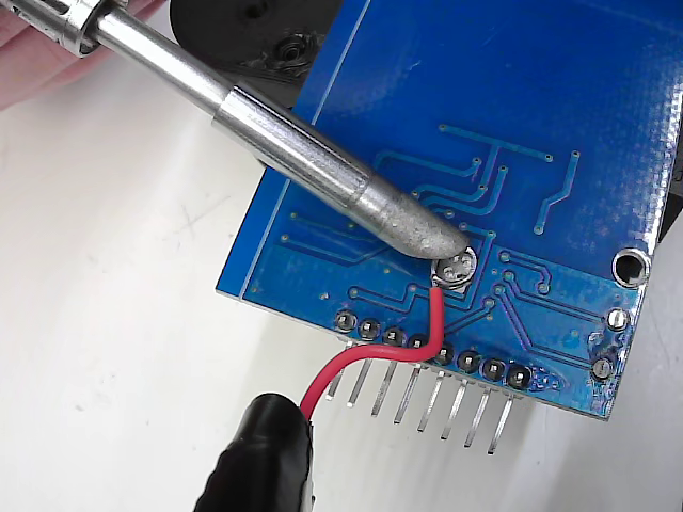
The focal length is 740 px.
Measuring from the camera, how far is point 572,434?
0.665ft

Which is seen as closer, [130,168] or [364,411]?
[364,411]

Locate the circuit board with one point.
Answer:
[556, 117]

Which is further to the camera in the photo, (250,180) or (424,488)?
(250,180)

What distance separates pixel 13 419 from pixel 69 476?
0.111ft

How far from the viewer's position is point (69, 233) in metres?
0.257

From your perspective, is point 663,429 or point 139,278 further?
point 139,278

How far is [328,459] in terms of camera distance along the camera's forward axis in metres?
0.214

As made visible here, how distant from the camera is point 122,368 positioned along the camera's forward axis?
236mm

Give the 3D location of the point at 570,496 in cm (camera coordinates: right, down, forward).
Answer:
(6.1, 6.9, 19.7)

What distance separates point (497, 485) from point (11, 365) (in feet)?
0.587

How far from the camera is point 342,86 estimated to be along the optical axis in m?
0.164

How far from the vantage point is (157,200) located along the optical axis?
0.833 ft

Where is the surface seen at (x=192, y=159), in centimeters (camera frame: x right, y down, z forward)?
(-6.0, -3.6, 25.6)

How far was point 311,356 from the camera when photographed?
22.5 centimetres

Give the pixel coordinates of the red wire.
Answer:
[351, 357]

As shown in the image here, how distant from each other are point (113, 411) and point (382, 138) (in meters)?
0.139

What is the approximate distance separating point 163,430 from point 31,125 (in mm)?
146

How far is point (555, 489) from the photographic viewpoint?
198 millimetres
